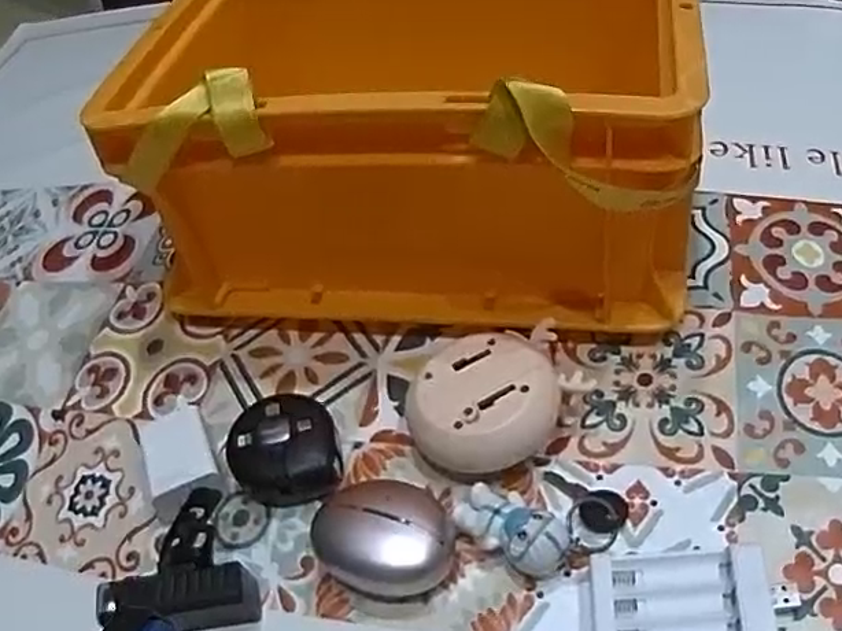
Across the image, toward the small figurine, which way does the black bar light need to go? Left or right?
right
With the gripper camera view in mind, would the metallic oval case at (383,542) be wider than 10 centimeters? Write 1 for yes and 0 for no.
0
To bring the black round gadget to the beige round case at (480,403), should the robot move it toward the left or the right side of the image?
right
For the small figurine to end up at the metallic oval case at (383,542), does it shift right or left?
left
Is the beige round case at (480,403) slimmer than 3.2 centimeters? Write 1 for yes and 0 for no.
0
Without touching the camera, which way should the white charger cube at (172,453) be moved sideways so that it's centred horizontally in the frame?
right
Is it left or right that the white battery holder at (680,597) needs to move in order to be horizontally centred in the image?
left
